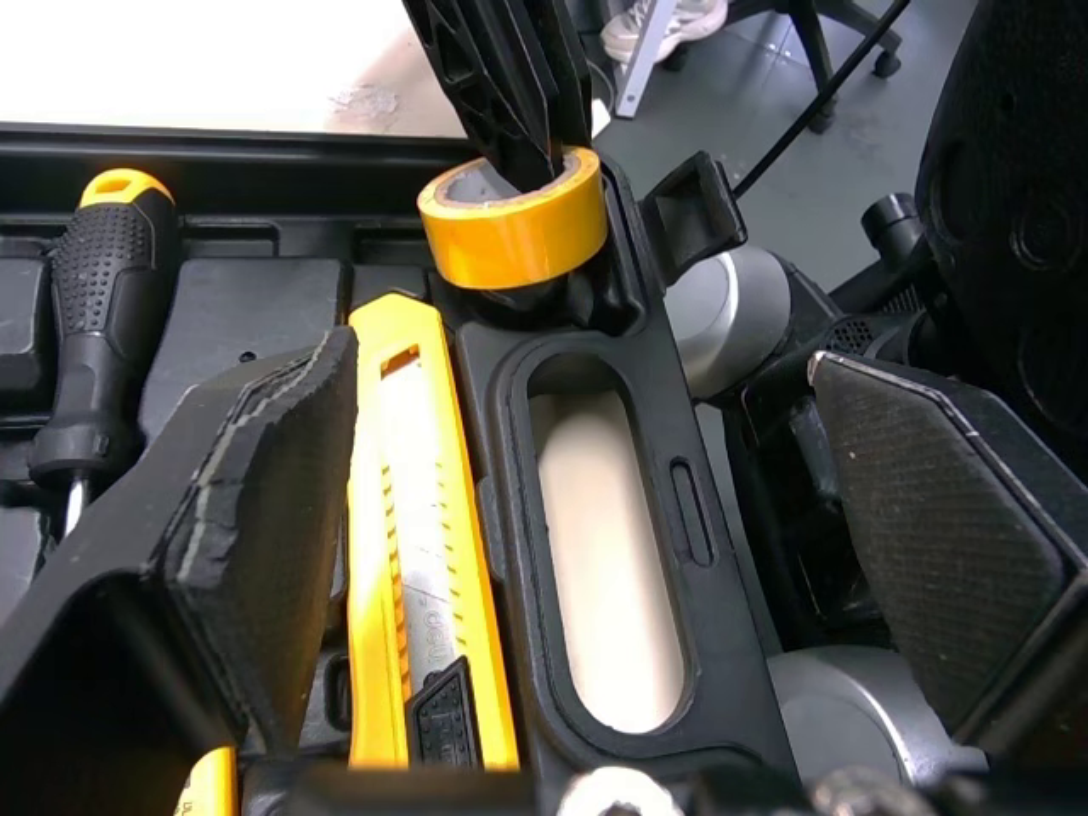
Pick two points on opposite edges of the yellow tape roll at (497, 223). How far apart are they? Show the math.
Physical span ≈ 4.8 cm
Opposite edges: (427, 235), (605, 205)
Span in the image = sqrt((605 - 427)^2 + (235 - 205)^2) = 181 px
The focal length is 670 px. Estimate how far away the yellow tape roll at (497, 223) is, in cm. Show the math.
Distance = focal length * physical span / span in the image = 670 * 4.8 / 181 = 17.8 cm
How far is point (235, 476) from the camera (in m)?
0.06
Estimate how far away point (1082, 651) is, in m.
0.06
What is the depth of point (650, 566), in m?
0.15
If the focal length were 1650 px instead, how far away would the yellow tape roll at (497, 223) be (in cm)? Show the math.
Distance = focal length * physical span / span in the image = 1650 * 4.8 / 181 = 43.8 cm
